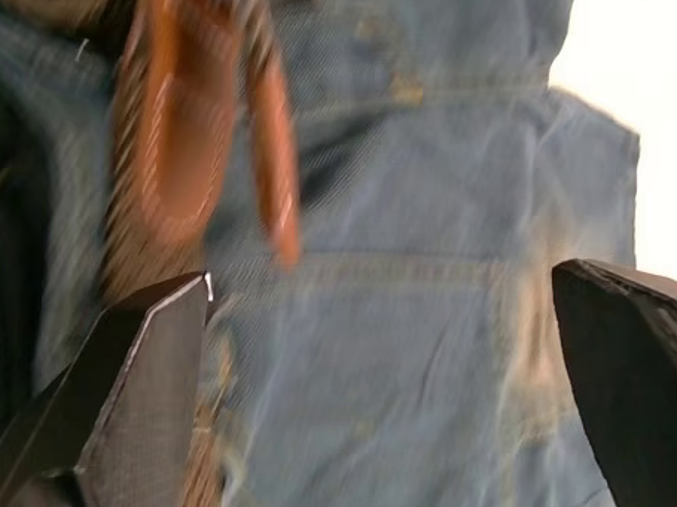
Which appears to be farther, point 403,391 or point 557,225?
point 557,225

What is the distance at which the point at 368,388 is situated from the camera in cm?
23.1

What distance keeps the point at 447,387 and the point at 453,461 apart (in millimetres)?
33

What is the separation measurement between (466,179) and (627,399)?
8.01 inches

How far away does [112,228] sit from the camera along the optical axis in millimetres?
107

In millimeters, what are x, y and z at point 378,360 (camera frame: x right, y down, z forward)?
(16, 42, 236)

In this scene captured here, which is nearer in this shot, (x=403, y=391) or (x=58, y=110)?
(x=58, y=110)

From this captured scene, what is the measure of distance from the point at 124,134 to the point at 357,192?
0.413ft

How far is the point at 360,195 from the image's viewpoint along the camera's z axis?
0.224 meters

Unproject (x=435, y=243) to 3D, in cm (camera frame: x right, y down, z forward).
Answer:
(4.3, -0.5, 26.2)

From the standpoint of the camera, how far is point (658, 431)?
71mm

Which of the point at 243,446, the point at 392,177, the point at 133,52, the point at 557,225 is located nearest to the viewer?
the point at 133,52

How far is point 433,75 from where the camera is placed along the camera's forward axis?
25.3 cm

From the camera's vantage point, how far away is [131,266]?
0.361ft

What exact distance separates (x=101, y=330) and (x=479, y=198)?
0.766 feet

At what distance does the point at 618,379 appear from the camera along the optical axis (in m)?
0.080

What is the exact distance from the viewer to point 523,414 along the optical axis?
12.67 inches

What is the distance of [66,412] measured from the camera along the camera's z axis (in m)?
0.062

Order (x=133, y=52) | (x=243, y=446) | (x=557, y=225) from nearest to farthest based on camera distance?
(x=133, y=52) → (x=243, y=446) → (x=557, y=225)

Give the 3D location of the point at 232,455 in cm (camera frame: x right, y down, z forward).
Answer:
(-3.1, 6.0, 17.6)

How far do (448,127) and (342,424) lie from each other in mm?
135

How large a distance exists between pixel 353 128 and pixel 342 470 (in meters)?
0.126

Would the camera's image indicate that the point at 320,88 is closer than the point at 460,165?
Yes
